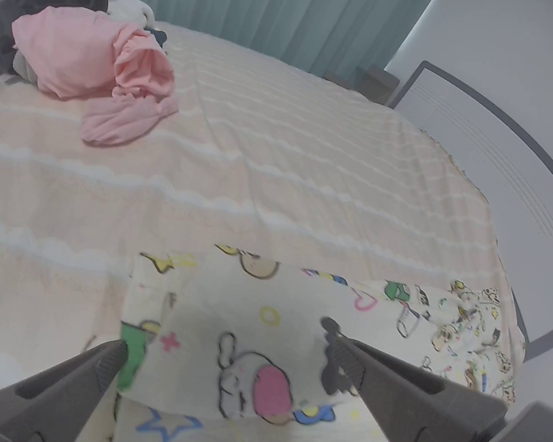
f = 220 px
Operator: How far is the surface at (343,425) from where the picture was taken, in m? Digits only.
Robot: 0.102
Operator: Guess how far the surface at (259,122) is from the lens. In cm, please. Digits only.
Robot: 33.4
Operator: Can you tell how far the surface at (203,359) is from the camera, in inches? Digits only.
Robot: 3.0
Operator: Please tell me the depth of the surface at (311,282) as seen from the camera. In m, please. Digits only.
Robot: 0.140
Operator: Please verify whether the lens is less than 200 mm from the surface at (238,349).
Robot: Yes
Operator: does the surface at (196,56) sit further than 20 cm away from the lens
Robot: Yes
